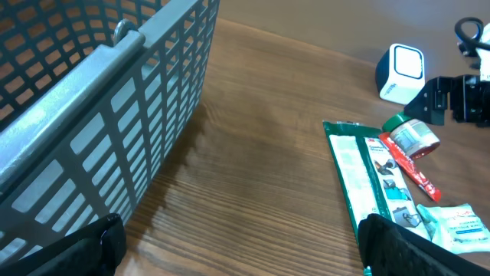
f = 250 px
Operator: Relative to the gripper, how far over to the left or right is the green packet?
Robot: Right 22.5 centimetres
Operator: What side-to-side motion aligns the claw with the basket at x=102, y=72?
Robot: Left 7.5 centimetres
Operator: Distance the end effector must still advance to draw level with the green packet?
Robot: 26.9 centimetres
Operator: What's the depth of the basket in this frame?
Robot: 13.1 centimetres
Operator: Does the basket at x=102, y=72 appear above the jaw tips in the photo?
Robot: Yes
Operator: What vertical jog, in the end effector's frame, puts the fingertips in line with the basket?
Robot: Up 4.6 centimetres
